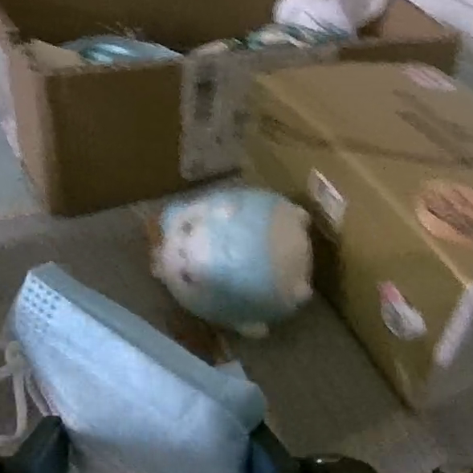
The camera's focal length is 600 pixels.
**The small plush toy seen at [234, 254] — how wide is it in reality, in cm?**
about 5.1 cm

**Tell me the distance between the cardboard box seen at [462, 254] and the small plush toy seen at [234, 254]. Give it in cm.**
about 6.7 cm

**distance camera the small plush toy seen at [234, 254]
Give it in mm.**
about 179 mm

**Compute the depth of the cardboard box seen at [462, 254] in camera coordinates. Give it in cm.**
about 14.3 cm

